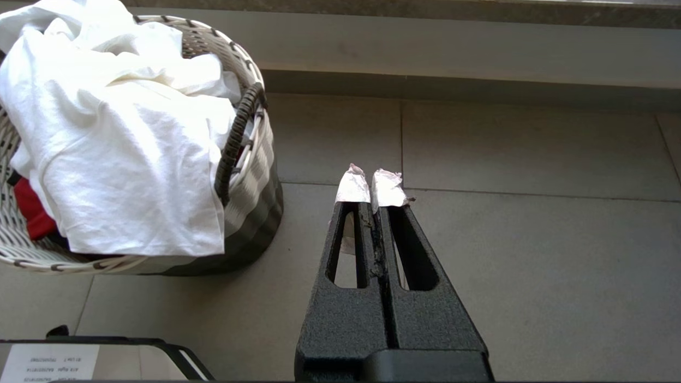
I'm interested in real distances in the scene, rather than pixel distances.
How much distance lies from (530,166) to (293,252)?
554 millimetres

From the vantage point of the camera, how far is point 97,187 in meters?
0.350

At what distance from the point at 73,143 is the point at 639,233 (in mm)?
977

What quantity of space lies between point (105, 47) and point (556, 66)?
821mm

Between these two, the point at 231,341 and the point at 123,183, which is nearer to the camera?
the point at 123,183

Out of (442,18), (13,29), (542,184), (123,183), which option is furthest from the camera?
(542,184)

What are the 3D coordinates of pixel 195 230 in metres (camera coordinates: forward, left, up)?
(0.368, 0.150, -0.040)

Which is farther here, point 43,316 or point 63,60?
point 43,316

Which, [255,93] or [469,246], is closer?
[255,93]

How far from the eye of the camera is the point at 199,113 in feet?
1.317

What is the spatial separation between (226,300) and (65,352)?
29.9 cm

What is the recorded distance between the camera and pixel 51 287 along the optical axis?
2.274 ft

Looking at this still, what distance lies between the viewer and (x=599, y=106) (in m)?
0.845

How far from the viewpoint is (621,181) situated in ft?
2.569

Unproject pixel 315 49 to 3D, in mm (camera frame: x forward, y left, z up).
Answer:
(753, 52, 299)

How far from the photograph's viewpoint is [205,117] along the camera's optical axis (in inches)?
15.95

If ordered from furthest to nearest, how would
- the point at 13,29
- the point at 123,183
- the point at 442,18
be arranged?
the point at 442,18
the point at 13,29
the point at 123,183

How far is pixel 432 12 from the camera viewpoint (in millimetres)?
633

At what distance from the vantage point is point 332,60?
0.779 meters

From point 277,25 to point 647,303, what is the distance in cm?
89.7

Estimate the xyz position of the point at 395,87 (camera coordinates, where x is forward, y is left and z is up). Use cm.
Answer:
(83.8, -13.0, 24.3)

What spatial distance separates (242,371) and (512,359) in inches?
19.31

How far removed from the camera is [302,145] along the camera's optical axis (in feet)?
2.703
